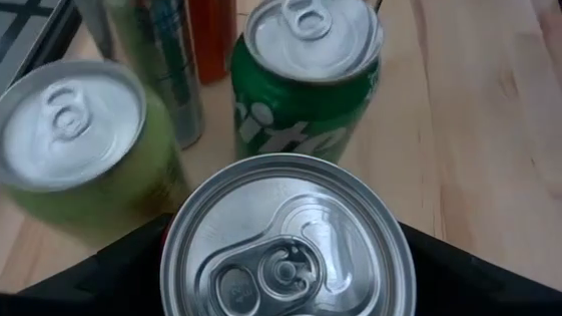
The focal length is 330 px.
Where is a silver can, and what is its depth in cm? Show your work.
Location: (289, 272)
Opposite edges: (163, 252), (409, 252)
Apparent size = 409 - 163 = 246 px
Real size ≈ 5.9 cm
Depth = focal length × real size / apparent size = 330 × 5.9 / 246 = 7.9 cm
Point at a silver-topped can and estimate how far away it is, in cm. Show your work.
Location: (79, 145)
Opposite edges: (5, 188), (166, 111)
Apparent size = √((166 - 5)² + (188 - 111)²) = 178 px
Real size ≈ 5.9 cm
Depth = focal length × real size / apparent size = 330 × 5.9 / 178 = 10.9 cm
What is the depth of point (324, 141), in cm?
14.3
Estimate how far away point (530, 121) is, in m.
0.312
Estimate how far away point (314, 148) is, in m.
0.147
